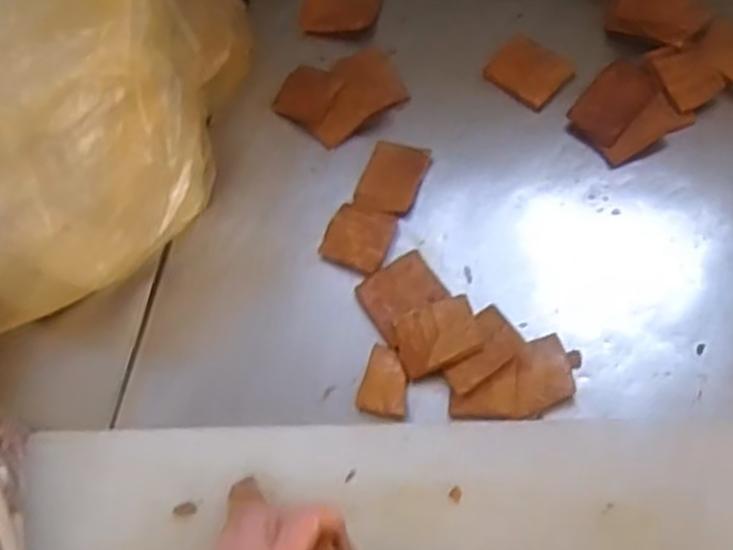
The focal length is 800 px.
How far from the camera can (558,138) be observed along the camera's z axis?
0.662m

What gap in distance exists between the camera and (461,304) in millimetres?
613

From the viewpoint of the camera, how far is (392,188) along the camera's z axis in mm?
676

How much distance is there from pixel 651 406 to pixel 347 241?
273 millimetres

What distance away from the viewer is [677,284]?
59.6 centimetres

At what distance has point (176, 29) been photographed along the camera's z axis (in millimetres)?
649

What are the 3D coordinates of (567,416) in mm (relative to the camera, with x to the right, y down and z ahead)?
(147, 104, 567)

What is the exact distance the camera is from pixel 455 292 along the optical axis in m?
0.621

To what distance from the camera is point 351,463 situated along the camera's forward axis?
0.579 m

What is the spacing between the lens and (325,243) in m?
0.669

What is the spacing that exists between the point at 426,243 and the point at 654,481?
257mm

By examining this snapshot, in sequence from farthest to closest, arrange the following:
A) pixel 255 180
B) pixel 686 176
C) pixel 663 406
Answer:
pixel 255 180
pixel 686 176
pixel 663 406

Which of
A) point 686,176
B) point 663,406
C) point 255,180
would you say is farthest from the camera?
point 255,180

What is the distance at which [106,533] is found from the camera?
0.588 meters

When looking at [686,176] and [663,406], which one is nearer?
[663,406]

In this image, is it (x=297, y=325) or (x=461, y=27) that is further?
(x=461, y=27)

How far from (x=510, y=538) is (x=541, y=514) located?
0.026 meters

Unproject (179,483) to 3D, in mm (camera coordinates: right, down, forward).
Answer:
(-125, 146, 595)

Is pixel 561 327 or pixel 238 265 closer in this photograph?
pixel 561 327

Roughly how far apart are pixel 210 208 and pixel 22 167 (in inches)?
5.97

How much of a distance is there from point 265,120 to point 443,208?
0.554 feet

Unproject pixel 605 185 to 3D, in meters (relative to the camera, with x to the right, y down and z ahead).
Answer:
(0.200, -0.075, 0.643)

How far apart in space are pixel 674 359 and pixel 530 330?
0.111m
